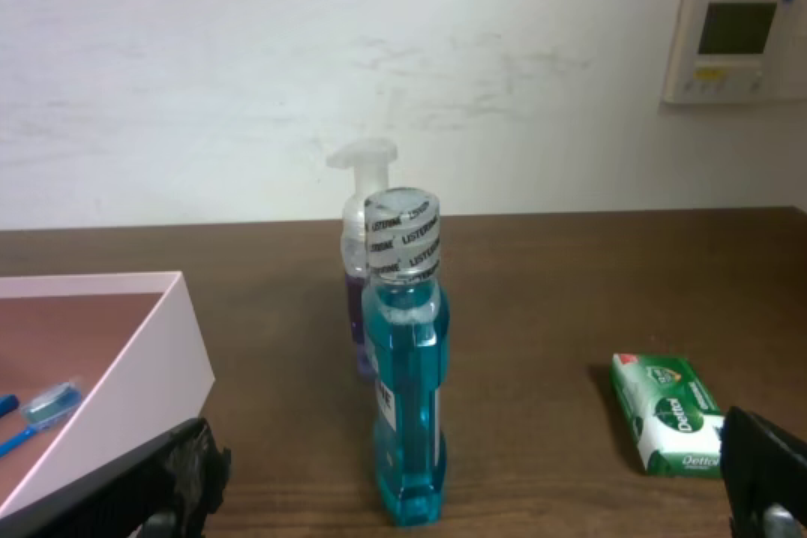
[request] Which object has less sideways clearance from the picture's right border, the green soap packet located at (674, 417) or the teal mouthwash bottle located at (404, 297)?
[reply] the green soap packet
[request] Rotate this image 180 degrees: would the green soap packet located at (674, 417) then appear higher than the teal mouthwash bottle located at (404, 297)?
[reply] yes
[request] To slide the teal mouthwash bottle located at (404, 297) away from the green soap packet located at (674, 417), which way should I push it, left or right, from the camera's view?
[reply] left
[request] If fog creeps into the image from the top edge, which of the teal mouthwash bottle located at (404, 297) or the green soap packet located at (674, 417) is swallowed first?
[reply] the teal mouthwash bottle
